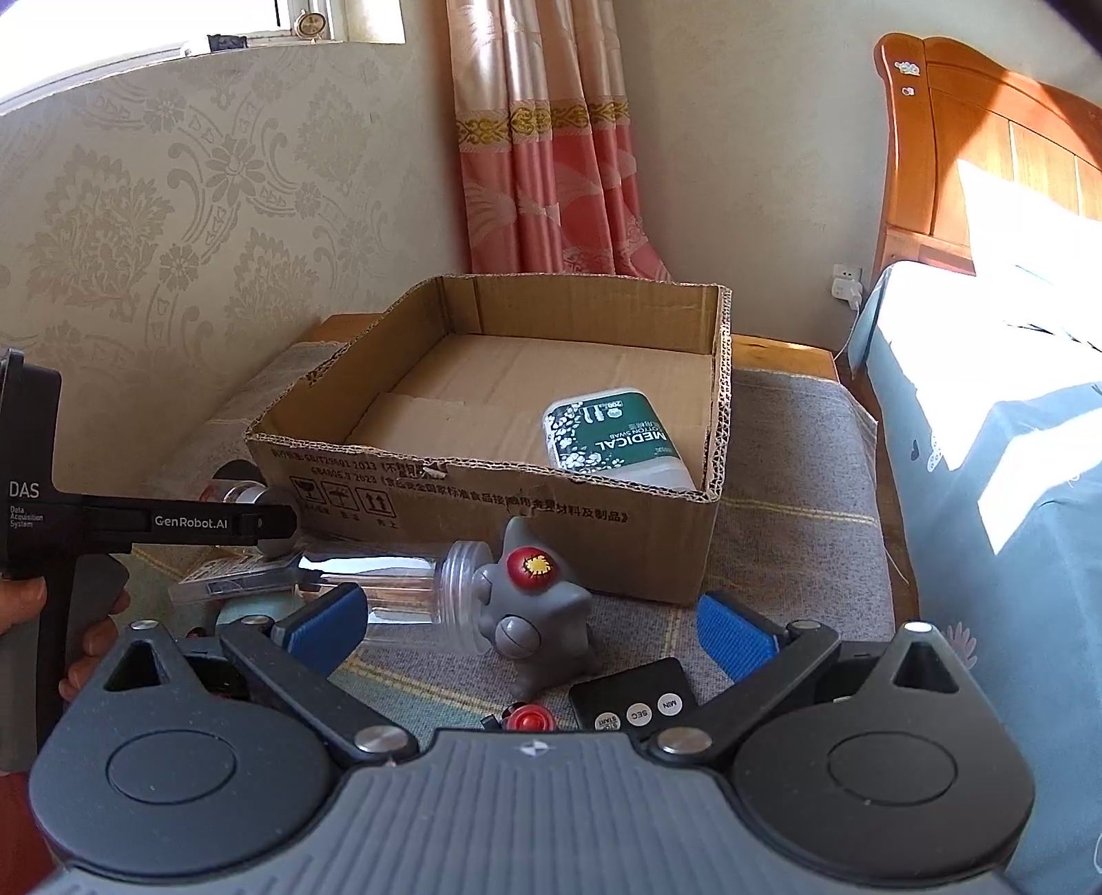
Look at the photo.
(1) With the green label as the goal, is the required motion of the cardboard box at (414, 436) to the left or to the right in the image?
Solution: Right.
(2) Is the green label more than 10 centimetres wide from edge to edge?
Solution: Nope.
